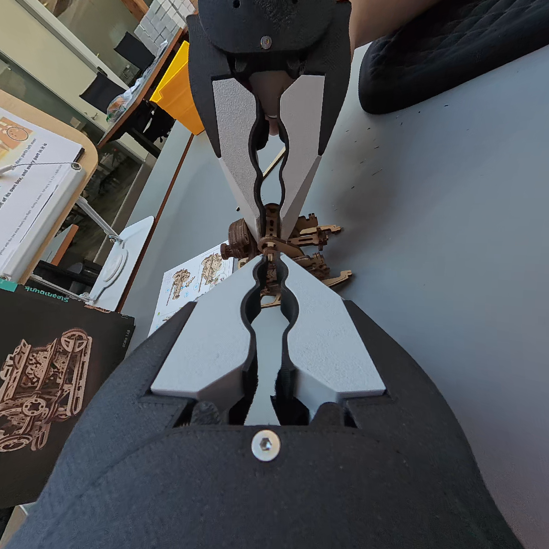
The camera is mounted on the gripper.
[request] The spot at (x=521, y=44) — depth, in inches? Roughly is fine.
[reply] Somewhere near 7 in.
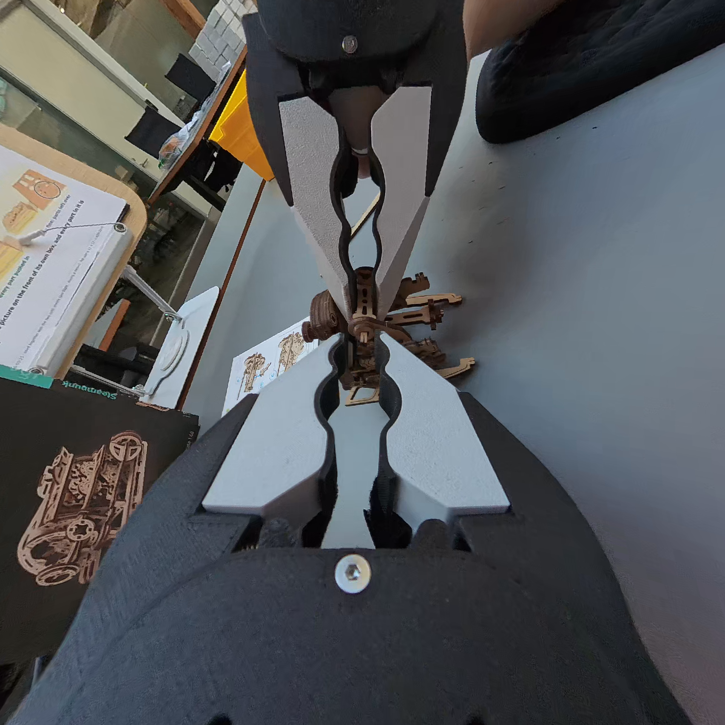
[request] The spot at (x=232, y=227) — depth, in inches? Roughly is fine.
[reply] Somewhere near 23 in.
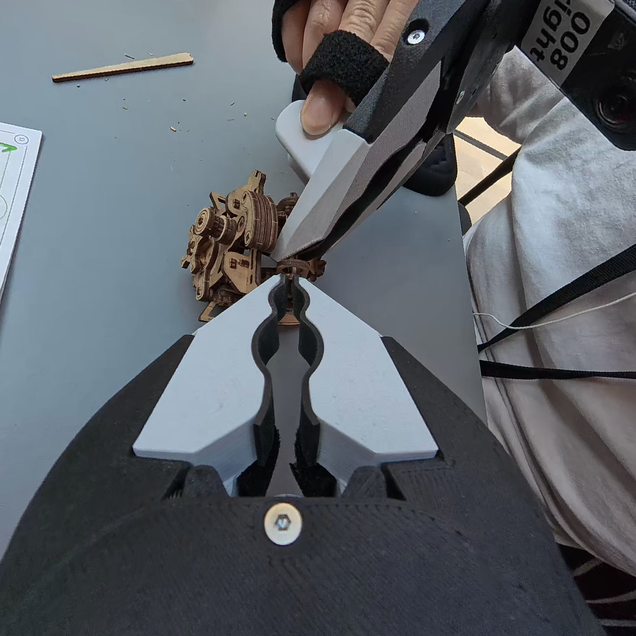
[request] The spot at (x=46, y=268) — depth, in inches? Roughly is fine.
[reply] Somewhere near 6 in.
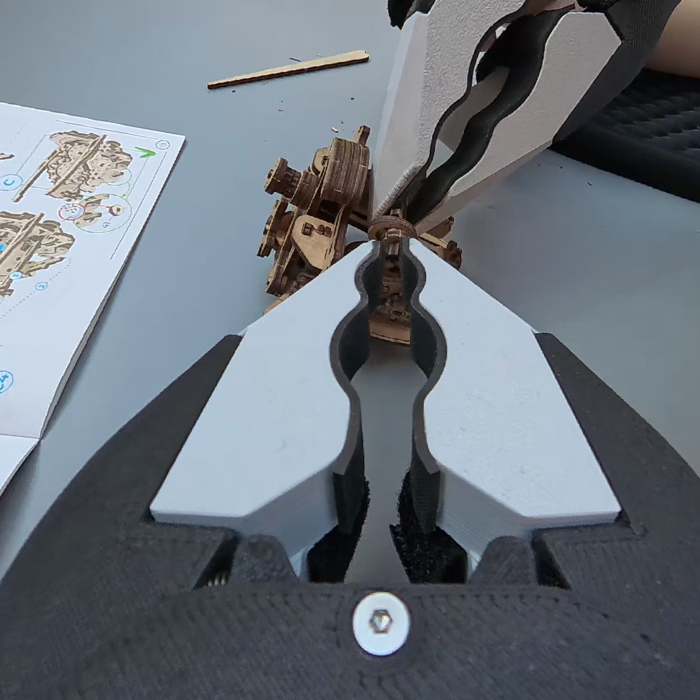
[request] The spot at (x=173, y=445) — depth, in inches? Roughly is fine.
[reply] Somewhere near 3 in.
